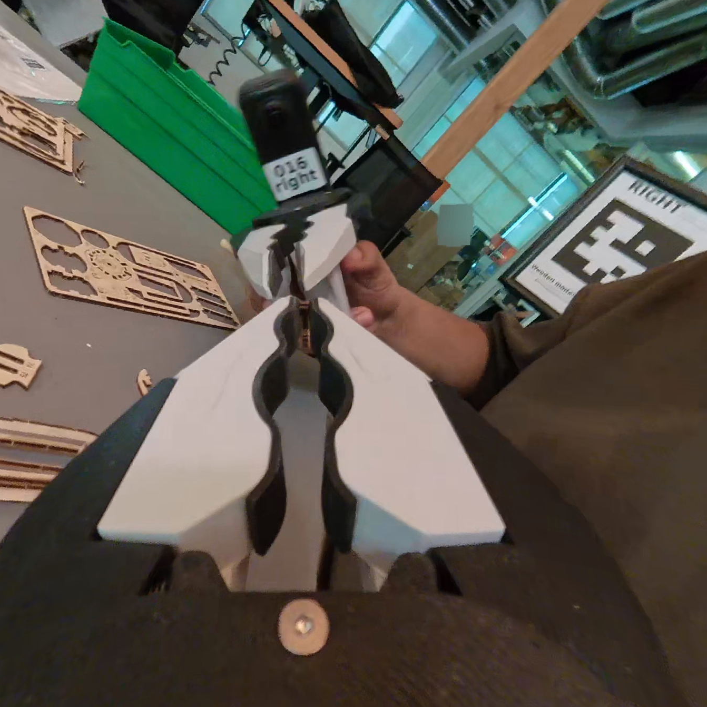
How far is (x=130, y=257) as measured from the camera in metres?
0.329

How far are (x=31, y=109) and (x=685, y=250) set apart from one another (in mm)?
955

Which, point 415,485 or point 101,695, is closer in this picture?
point 101,695

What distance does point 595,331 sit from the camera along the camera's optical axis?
1.158ft

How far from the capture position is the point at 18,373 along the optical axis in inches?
7.39

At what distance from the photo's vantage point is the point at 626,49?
10.322ft

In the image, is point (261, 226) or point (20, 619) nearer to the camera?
point (20, 619)

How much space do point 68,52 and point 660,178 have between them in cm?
353.2

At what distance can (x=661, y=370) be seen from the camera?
0.984ft

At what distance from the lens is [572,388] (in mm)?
335

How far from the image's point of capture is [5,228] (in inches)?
9.70

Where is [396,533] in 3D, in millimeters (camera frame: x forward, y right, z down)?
(68, 6, 28)

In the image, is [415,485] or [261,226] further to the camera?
[261,226]

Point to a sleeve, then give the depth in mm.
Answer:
[626, 379], 312 mm

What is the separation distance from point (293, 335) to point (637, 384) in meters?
0.274

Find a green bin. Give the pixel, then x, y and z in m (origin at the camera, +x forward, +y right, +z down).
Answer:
[166, 122], at (0.462, -0.220, -0.271)

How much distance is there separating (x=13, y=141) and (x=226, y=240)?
0.218 m

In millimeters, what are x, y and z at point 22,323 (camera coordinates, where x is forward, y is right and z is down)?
(210, -180, -17)

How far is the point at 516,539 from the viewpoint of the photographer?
2.68 inches
